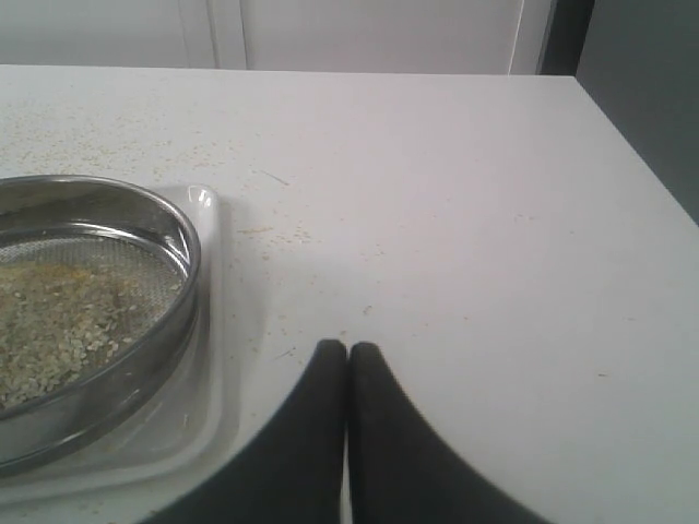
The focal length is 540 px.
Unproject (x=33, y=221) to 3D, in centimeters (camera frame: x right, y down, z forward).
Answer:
(-22.9, -1.3, 39.5)

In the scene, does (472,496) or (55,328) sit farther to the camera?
(55,328)

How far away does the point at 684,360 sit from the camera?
0.329 meters

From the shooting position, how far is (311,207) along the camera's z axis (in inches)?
18.02

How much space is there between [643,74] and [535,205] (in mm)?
318

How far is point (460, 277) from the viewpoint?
0.388 m

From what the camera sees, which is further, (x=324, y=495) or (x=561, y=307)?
(x=561, y=307)

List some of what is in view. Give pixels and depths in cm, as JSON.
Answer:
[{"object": "tray", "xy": [213, 360], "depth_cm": 32.2}, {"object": "sieve", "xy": [163, 329], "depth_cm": 28.3}]

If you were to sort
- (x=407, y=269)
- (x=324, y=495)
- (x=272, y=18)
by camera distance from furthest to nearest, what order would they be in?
1. (x=272, y=18)
2. (x=407, y=269)
3. (x=324, y=495)

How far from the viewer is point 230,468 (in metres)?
0.068

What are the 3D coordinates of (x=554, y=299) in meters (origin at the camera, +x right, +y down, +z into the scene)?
(0.141, 0.042, 0.370)

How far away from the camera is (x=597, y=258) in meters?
0.406

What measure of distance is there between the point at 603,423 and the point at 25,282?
35.4 cm

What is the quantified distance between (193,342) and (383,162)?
0.884ft

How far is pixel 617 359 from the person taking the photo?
32.8 centimetres

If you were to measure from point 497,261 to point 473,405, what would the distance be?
0.133 m

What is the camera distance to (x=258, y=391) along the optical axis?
1.014ft

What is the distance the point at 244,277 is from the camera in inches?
15.24
